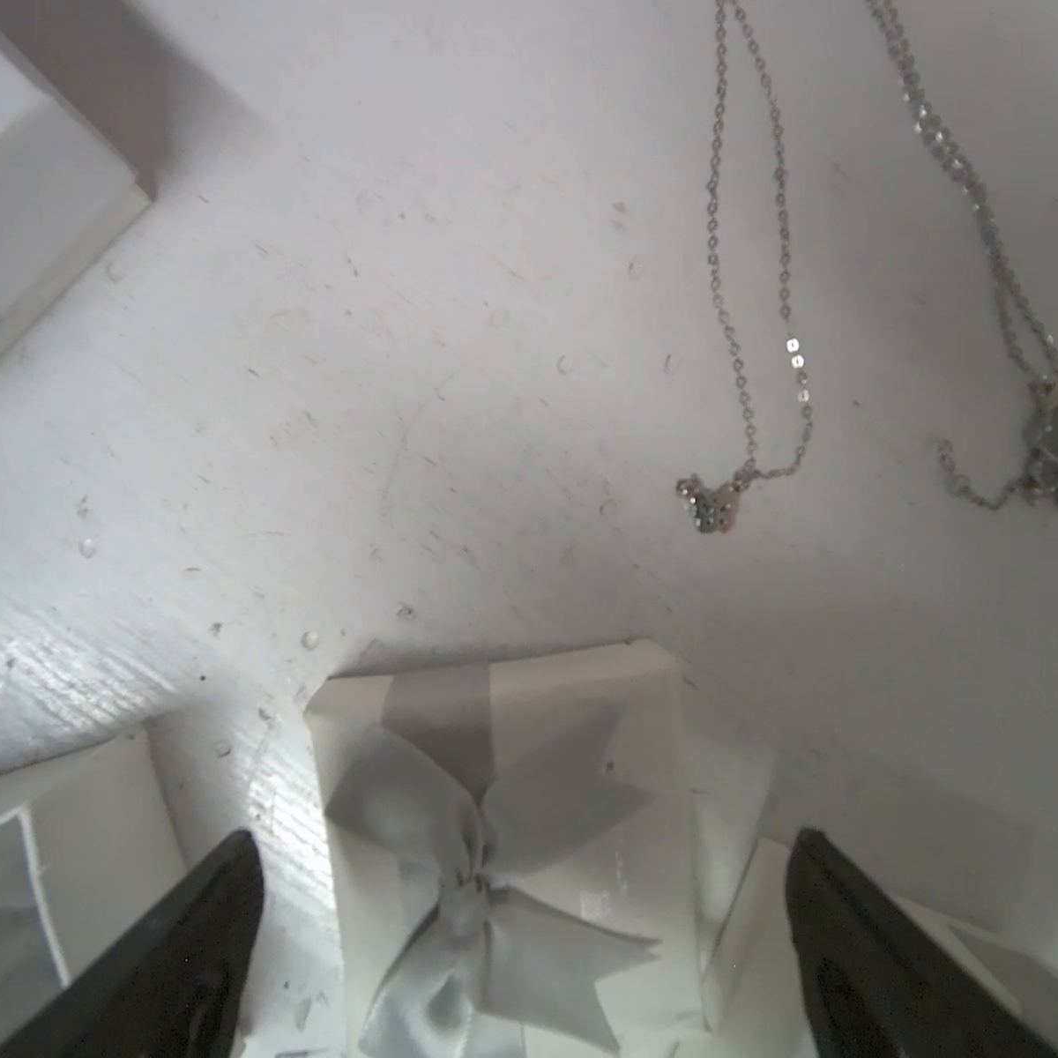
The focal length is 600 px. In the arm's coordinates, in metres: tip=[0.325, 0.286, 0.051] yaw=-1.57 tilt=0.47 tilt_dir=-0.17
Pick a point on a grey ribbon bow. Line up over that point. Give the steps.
Grey ribbon bow: pixel (498, 964)
Where the gripper would land: (521, 805)
Error right in the picture: about -0.004 m
Error up in the picture: about -0.029 m
Picture right, in the arm's axes = (cos(yaw), sin(yaw)) = (cos(-1.57), sin(-1.57)) = (0.001, -1.000)
Picture up, in the arm's axes = (-sin(yaw), cos(yaw)) = (1.000, 0.001)
Move = error right * picture right + error up * picture up = -0.004 * (0.001, -1.000) + (-0.029) * (1.000, 0.001) = (-0.029, 0.004) m
New position = tip + move = (0.325, 0.286) + (-0.029, 0.004) = (0.296, 0.290) m
Length of the move = sqrt((-0.029)^2 + 0.004^2) = 0.029 m
Lined up to begin with (within 0.02 m)? 0.029 >= 0.02, so no
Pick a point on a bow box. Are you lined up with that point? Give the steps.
Bow box: pixel (504, 780)
Where the gripper would land: (521, 805)
Error right in the picture: about -0.003 m
Error up in the picture: about 0.004 m
Picture right, in the arm's axes = (cos(yaw), sin(yaw)) = (cos(-1.57), sin(-1.57)) = (0.001, -1.000)
Picture up, in the arm's axes = (-sin(yaw), cos(yaw)) = (1.000, 0.001)
Move = error right * picture right + error up * picture up = -0.003 * (0.001, -1.000) + 0.004 * (1.000, 0.001) = (0.004, 0.003) m
New position = tip + move = (0.325, 0.286) + (0.004, 0.003) = (0.329, 0.289) m
Length of the move = sqrt(0.004^2 + 0.003^2) = 0.005 m
Lined up (within 0.02 m)? 0.005 < 0.02, so yes
